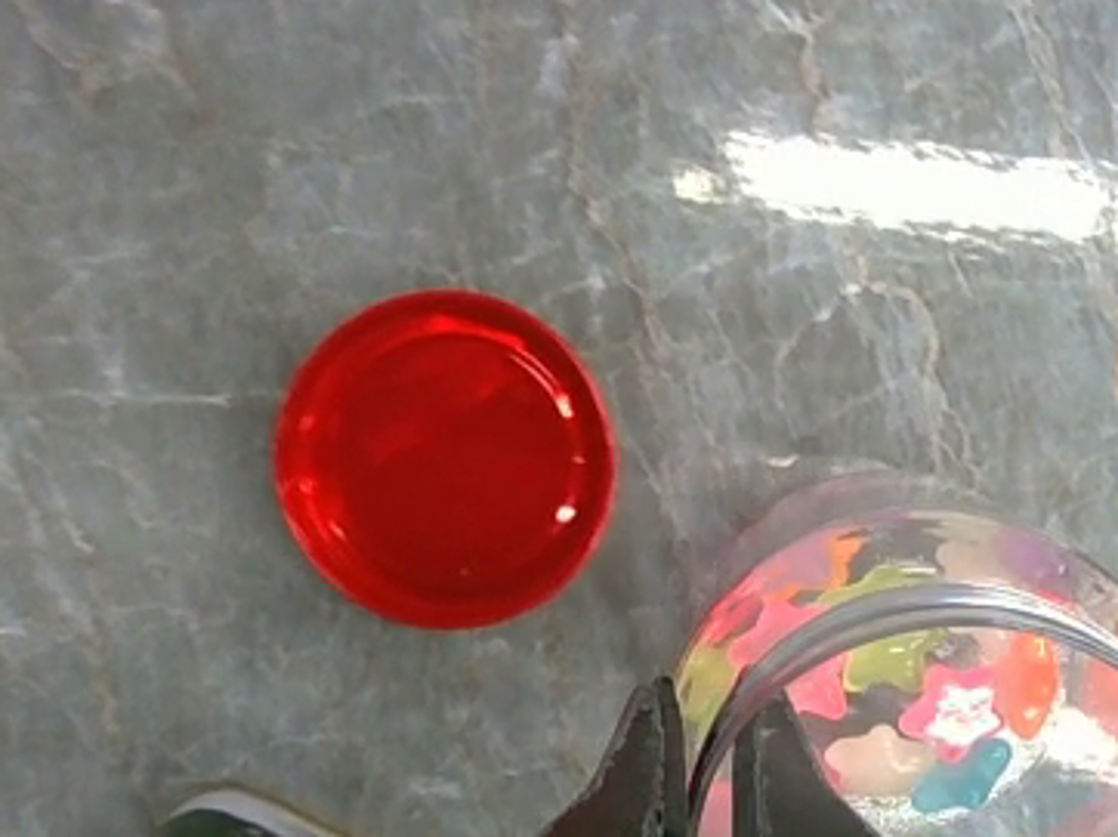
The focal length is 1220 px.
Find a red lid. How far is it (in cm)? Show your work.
Location: (443, 443)
Endpoints: (369, 308), (520, 612)
Size in pixels = √((520 - 369)² + (612 - 308)²) = 339 px
Real size ≈ 6.5 cm
Distance from the camera = focal length · real size / size in pixels = 1220 · 6.5 / 339 = 23.4 cm
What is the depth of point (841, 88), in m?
0.245
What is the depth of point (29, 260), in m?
0.233
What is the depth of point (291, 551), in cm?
24.5
